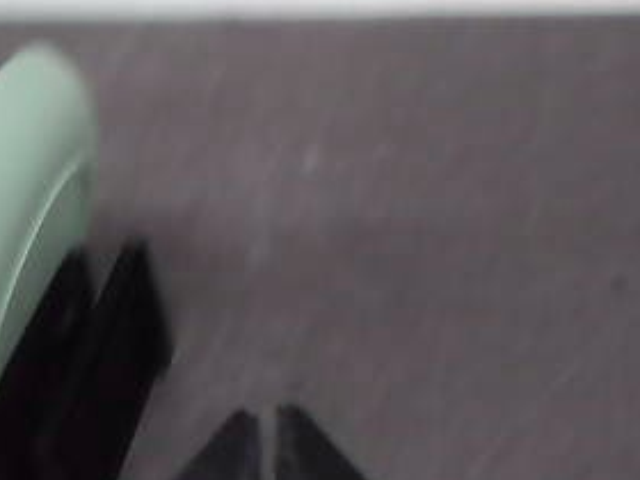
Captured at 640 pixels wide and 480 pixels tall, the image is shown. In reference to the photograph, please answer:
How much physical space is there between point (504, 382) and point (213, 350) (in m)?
0.141

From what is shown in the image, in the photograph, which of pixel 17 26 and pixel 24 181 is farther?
pixel 17 26

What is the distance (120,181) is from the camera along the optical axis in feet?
2.066

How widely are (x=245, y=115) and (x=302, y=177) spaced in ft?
0.270

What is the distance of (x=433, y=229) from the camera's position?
1.880 feet

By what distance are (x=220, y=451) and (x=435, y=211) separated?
47.9cm

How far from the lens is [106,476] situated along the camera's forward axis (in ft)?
1.443

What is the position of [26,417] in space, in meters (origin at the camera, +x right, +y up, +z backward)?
(-0.116, -0.070, -0.406)

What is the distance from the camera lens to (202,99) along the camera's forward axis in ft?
2.277

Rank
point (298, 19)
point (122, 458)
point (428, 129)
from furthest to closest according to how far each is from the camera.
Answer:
1. point (298, 19)
2. point (428, 129)
3. point (122, 458)

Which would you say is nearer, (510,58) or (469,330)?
(469,330)

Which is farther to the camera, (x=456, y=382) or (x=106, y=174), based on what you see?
(x=106, y=174)

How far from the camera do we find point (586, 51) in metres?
0.698

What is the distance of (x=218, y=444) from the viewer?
112 millimetres

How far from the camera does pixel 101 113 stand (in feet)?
2.259

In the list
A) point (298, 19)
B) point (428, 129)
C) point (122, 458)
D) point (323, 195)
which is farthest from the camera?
point (298, 19)

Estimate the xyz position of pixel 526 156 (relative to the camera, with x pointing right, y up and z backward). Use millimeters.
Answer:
(122, 49, -615)

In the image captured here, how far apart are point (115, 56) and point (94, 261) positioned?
230 millimetres

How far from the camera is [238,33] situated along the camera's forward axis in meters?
0.758

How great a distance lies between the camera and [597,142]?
62.0 centimetres

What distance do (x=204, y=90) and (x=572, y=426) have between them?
1.164ft

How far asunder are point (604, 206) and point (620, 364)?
0.115 m

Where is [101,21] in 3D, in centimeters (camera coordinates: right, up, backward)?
(-17.0, 17.0, -79.3)
